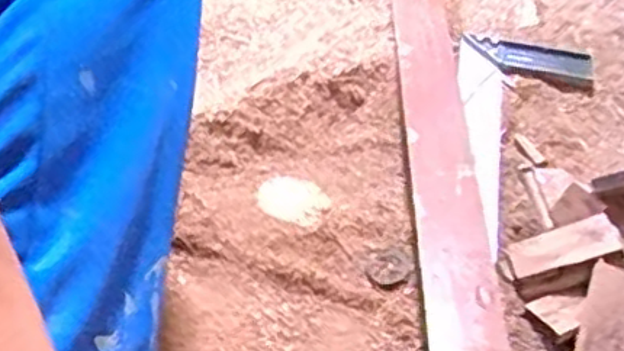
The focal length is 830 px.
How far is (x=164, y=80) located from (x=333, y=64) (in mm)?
345

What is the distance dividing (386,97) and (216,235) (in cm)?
24.2

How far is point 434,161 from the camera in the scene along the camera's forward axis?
0.671 metres

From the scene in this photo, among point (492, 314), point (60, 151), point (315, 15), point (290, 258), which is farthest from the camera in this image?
point (315, 15)

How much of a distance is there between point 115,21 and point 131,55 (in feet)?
0.067

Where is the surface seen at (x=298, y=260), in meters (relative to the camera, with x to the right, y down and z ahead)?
(-0.010, 0.064, 0.621)

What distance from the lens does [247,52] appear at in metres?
0.801

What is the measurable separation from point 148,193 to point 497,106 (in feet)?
1.336

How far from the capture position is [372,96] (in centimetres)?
77.6

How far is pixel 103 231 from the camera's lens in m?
0.428

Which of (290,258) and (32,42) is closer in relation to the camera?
(32,42)

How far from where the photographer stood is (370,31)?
845 millimetres

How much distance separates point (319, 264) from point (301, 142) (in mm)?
142

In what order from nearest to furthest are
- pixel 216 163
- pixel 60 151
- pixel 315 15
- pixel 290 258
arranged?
pixel 60 151
pixel 290 258
pixel 216 163
pixel 315 15

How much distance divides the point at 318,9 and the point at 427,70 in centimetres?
15.8

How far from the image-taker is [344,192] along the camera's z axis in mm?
690

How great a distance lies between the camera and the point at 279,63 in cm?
78.2

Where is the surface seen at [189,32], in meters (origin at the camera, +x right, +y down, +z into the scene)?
(-0.072, -0.084, 0.487)

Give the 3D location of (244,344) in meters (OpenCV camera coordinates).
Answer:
(-0.046, 0.116, 0.566)

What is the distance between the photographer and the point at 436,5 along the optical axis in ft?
2.845

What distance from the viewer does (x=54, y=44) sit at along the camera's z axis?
42.1 cm

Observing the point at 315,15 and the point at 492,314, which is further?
the point at 315,15

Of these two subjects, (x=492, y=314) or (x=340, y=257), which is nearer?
(x=492, y=314)
